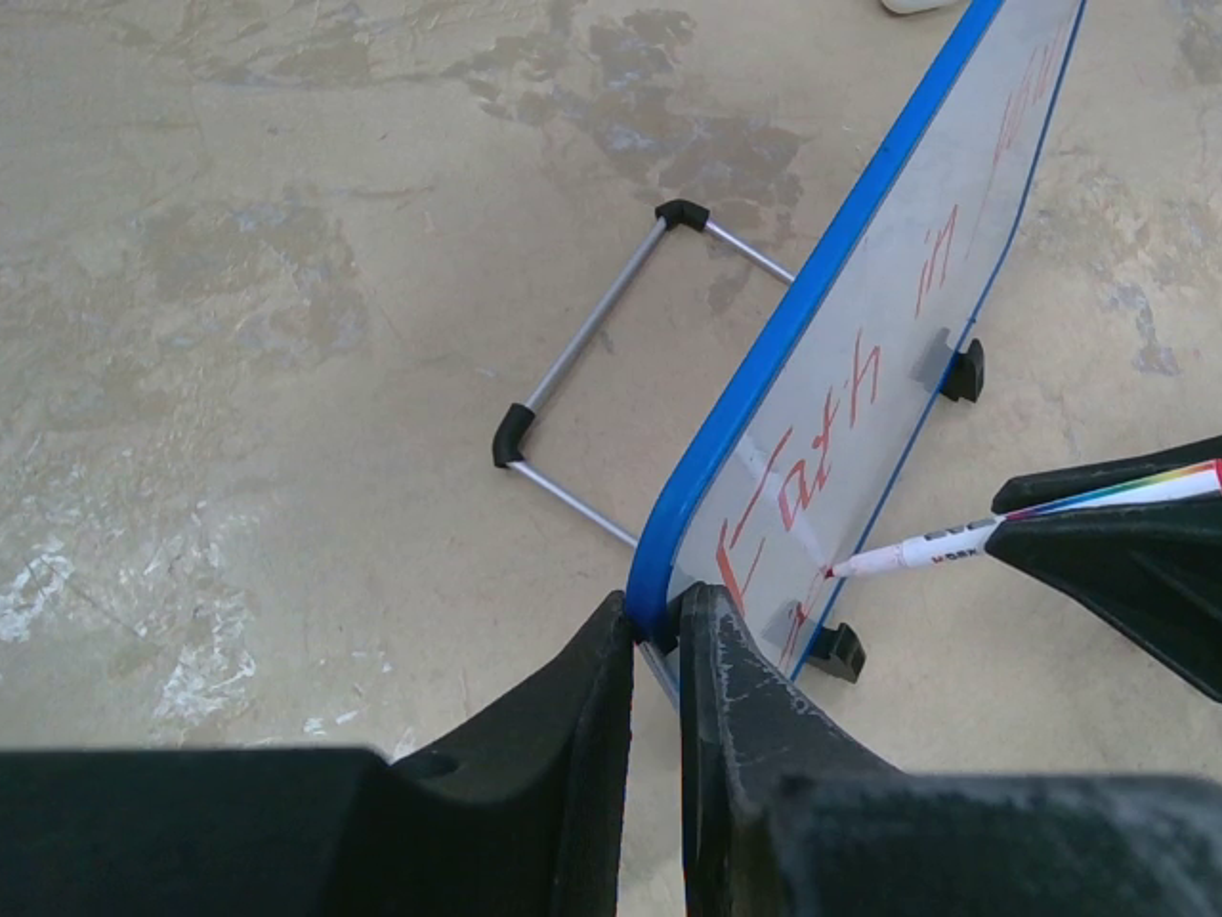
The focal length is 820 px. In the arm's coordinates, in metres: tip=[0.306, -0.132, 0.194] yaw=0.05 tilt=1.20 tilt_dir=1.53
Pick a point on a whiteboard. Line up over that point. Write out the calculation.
Whiteboard: at (739, 533)
Going straight down, the gripper lands at: (576, 686)
Gap right in the picture ≈ 0.013 m
Gap up in the picture ≈ 0.013 m
Picture right, in the arm's axes = (cos(yaw), sin(yaw)) = (cos(0.05), sin(0.05)) = (0.999, 0.050)
Picture up, in the arm's axes = (-sin(yaw), cos(yaw)) = (-0.050, 0.999)
Move = gap right * picture right + gap up * picture up = 0.013 * (0.999, 0.050) + 0.013 * (-0.050, 0.999) = (0.012, 0.014) m
Goal = tip + move = (0.306, -0.132) + (0.012, 0.014) = (0.318, -0.118) m
Length of the move = sqrt(0.012^2 + 0.014^2) = 0.018 m
Lined up already (within 0.02 m)? 0.018 < 0.02, so yes
